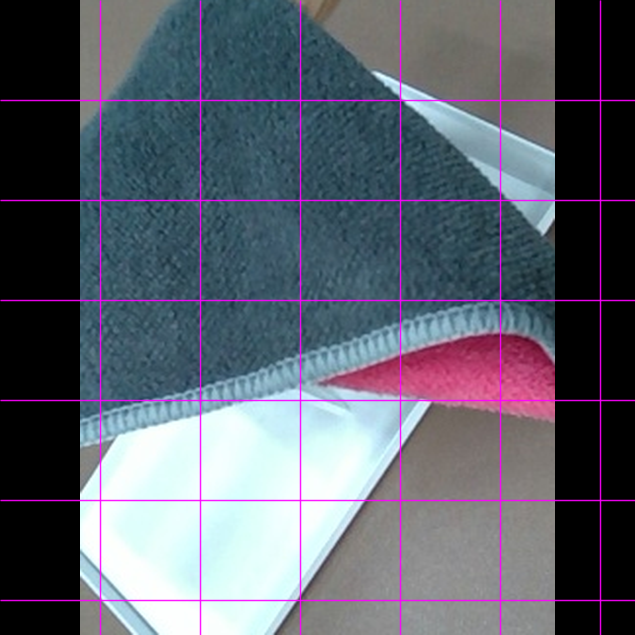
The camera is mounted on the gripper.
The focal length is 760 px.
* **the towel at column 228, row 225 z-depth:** 15.1 cm
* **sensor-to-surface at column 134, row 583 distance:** 30.3 cm
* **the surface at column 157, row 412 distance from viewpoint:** 14.7 cm
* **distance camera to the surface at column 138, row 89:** 16.7 cm
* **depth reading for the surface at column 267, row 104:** 15.3 cm
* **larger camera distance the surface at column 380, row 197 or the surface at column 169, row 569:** the surface at column 169, row 569
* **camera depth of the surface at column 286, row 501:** 28.3 cm
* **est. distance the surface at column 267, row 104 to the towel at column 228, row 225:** 2.5 cm
